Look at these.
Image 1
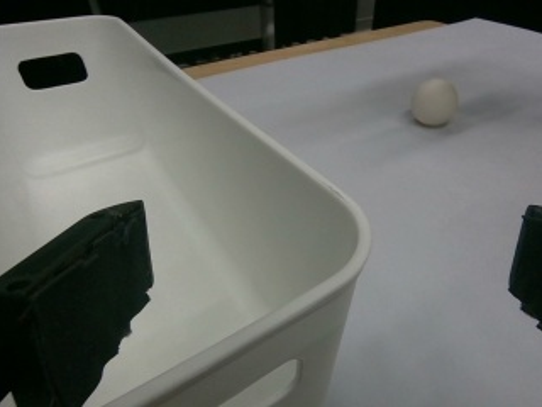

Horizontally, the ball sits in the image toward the right.
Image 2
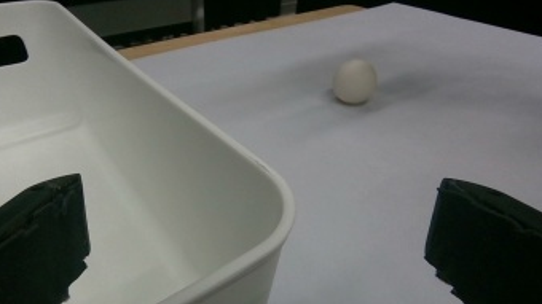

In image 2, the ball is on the right.
